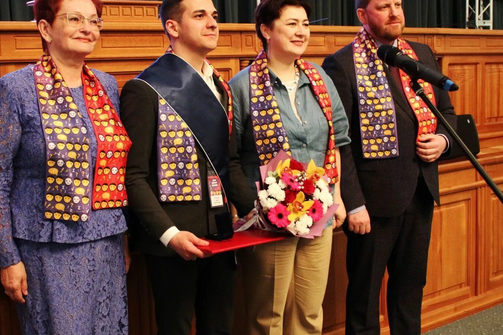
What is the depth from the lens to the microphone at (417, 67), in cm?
184.7
